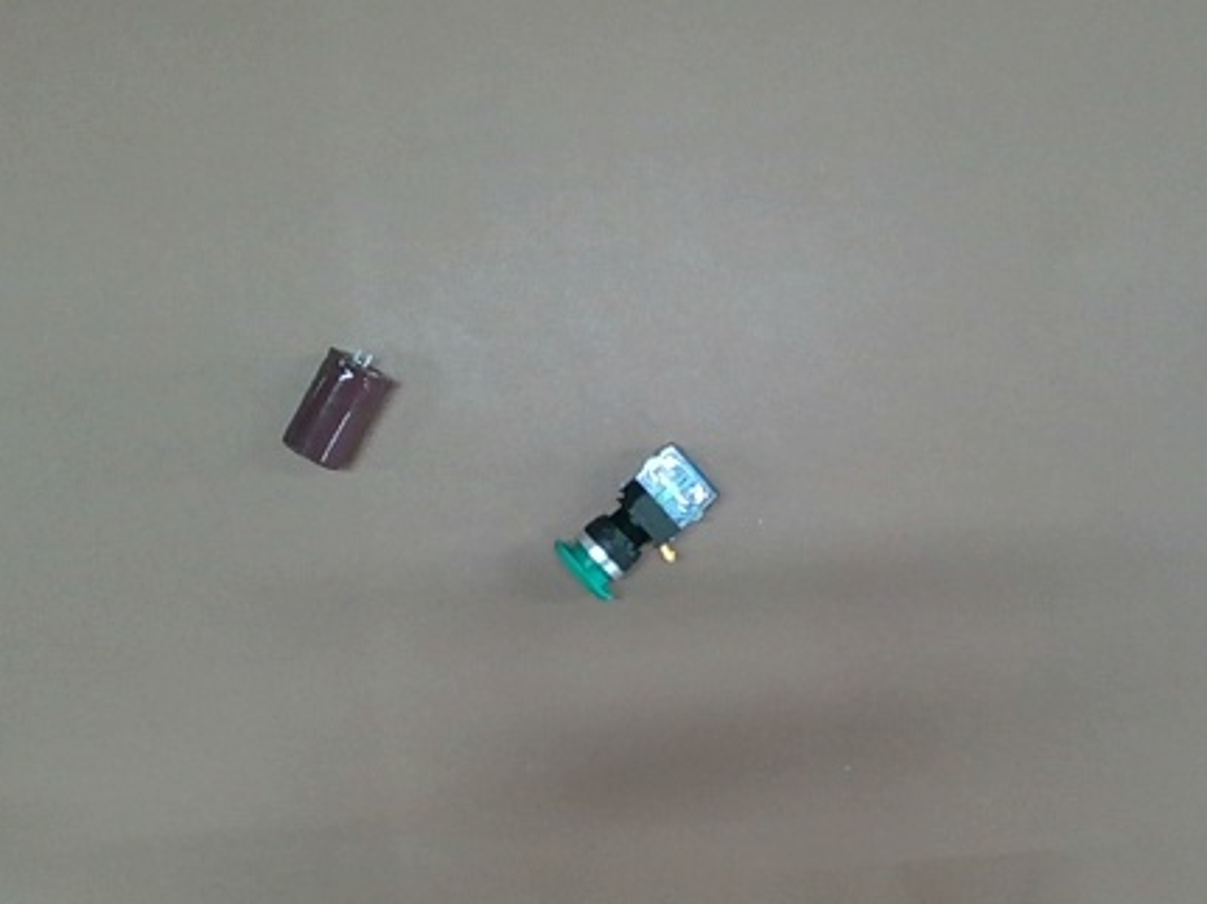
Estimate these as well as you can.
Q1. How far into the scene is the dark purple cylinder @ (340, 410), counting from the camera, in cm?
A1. approximately 50.5 cm

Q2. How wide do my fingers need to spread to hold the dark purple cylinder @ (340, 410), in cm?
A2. approximately 3.4 cm

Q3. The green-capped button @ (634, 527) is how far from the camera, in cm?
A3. approximately 51.8 cm

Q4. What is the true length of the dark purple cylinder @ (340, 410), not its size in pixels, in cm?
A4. approximately 5.4 cm

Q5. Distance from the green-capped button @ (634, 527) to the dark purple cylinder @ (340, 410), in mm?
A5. approximately 148 mm

